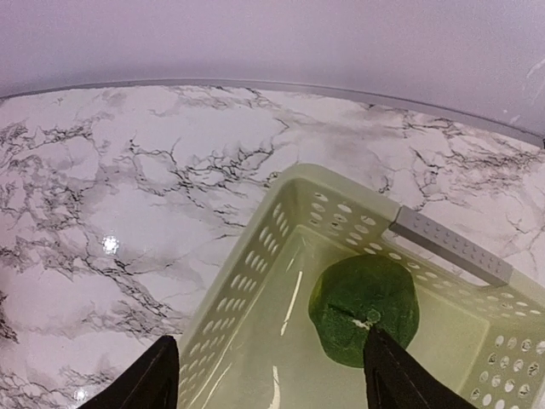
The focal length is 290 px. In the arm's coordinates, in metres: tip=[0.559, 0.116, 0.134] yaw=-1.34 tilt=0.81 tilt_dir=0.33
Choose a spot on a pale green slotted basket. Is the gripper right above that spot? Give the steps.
Pale green slotted basket: at (479, 341)
Going straight down, the gripper lands at: (285, 327)
Gap right in the image ≈ 0.160 m
Gap up in the image ≈ -0.030 m
Image right, in the arm's axes = (cos(yaw), sin(yaw)) = (cos(-1.34), sin(-1.34)) = (0.229, -0.973)
Image up, in the arm's axes = (-sin(yaw), cos(yaw)) = (0.973, 0.229)
Move = gap right * image right + gap up * image up = 0.160 * (0.229, -0.973) + (-0.030) * (0.973, 0.229) = (0.007, -0.163) m
Target = tip + move = (0.559, 0.116) + (0.007, -0.163) = (0.566, -0.047) m
Distance to move = sqrt(0.007^2 + (-0.163)^2) = 0.163 m
Lined up (within 0.02 m)? 0.163 >= 0.02, so no
